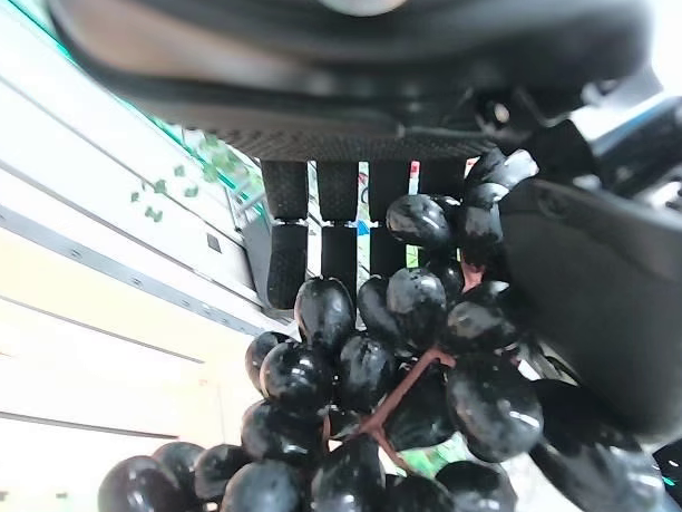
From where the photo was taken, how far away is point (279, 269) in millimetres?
136

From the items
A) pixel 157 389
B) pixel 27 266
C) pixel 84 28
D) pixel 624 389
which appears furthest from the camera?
pixel 157 389

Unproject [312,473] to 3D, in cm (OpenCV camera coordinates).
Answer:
(-0.6, 4.7, 7.2)

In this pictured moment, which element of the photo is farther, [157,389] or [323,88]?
[157,389]

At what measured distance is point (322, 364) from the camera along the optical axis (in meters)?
0.089

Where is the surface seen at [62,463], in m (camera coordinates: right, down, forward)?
(-0.258, 0.193, 0.318)

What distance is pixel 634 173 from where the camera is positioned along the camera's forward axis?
0.064m

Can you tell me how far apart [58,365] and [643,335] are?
48.4 cm

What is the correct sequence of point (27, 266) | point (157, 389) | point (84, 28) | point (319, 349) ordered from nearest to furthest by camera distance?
1. point (84, 28)
2. point (319, 349)
3. point (27, 266)
4. point (157, 389)

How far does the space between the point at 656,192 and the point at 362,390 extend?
3.06 inches

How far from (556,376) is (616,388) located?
0.013m

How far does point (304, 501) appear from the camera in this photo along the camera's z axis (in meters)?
0.068

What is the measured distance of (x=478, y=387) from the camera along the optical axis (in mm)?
66

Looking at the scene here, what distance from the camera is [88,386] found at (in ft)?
1.274

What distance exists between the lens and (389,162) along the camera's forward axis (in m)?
0.116

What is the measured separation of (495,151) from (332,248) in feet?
0.228

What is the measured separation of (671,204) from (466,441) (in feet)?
0.202

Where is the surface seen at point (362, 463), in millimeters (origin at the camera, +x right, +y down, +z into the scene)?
(5, 44, 70)

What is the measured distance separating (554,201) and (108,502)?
113 mm

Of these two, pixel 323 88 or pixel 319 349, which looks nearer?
pixel 323 88

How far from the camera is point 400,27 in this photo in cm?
4.5

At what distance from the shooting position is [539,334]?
7.8cm

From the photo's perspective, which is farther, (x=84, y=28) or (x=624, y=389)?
(x=624, y=389)
